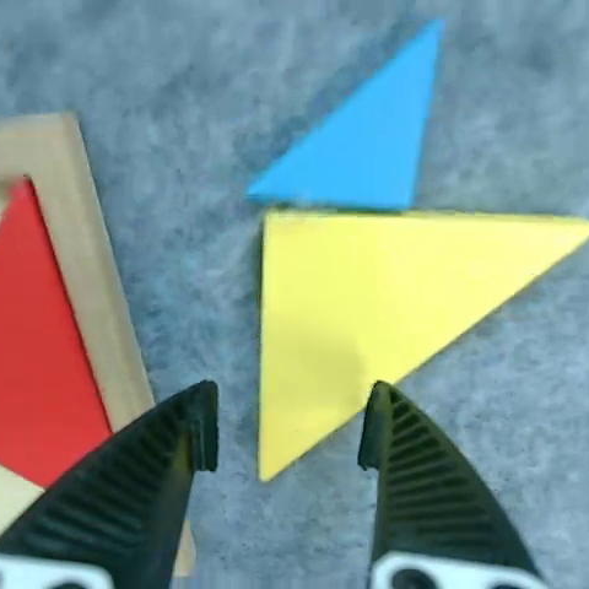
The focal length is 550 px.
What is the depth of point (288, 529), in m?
0.15
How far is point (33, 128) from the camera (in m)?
0.11
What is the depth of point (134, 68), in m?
0.11
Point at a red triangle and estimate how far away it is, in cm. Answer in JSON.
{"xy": [9, 389], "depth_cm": 13.1}
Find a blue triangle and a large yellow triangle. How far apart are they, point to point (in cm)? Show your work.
Blue triangle: pixel (357, 162), depth ≈ 11.0 cm
Large yellow triangle: pixel (368, 293), depth ≈ 12.2 cm
Offset in the image plane ≈ 2.7 cm
Depth offset = 12.2 − 11.0 = 1.2 cm
Distance = √(offset in the image plane² + depth offset²) = √(2.7² + 1.2²) = 3.0 cm
